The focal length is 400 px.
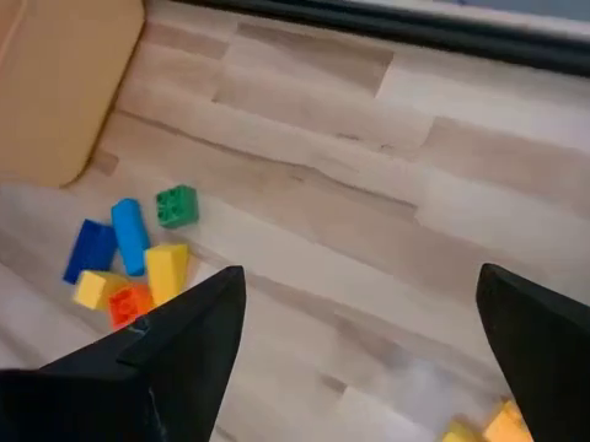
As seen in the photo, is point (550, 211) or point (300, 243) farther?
point (300, 243)

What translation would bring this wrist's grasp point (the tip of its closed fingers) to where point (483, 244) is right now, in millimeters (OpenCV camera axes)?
(115, -1, 168)

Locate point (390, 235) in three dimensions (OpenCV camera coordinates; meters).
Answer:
(0.074, 0.011, 0.306)

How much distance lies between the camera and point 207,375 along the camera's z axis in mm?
83

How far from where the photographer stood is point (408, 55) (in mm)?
326

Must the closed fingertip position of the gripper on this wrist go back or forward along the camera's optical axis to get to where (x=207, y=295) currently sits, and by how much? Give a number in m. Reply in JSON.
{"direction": "back", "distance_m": 0.021}

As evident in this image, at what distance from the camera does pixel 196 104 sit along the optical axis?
1.364 ft

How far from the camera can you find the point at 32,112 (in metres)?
0.39

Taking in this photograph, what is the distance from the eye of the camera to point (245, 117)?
1.268ft

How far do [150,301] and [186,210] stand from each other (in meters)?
0.09

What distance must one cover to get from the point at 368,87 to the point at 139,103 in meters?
0.26

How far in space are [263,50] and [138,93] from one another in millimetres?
156

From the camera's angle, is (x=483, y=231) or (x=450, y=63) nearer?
(x=483, y=231)

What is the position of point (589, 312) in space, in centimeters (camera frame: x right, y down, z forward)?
(5.7, 1.8, 7.2)

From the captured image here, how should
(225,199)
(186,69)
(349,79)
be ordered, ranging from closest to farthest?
(349,79) < (225,199) < (186,69)

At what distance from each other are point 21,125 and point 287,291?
0.933ft

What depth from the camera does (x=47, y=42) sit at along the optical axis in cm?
37.8

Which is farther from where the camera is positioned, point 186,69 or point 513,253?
point 186,69

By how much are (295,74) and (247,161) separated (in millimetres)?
92

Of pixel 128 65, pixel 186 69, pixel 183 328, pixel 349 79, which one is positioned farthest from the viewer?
pixel 128 65

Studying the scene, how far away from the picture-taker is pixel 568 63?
0.866ft

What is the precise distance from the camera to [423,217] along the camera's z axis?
11.71 inches

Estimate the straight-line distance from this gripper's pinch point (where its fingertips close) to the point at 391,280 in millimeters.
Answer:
200

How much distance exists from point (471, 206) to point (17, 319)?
0.48 meters

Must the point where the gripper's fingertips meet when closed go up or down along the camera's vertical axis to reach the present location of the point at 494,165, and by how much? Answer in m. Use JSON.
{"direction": "up", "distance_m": 0.059}

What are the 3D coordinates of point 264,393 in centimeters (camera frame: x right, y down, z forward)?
(-2.4, 13.9, 32.6)

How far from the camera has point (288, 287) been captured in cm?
33.5
